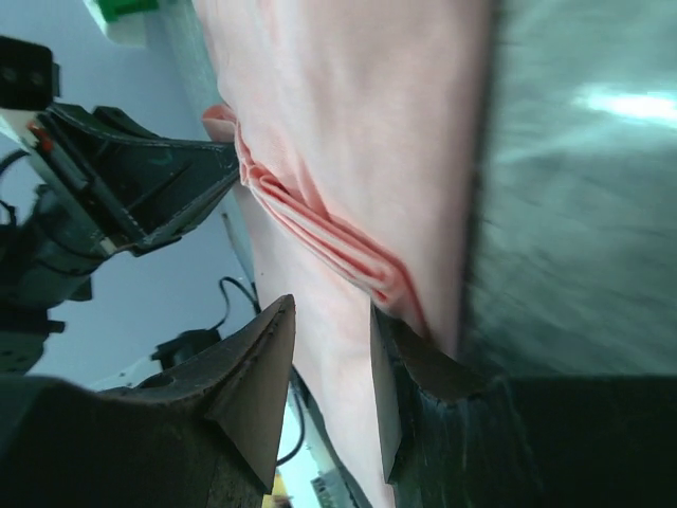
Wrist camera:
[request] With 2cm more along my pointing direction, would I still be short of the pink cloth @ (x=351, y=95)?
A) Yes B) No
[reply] B
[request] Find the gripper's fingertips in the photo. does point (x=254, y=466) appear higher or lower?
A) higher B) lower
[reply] B
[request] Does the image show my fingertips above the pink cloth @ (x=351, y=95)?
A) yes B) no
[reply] B
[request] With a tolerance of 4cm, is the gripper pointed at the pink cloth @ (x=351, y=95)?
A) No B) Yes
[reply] A
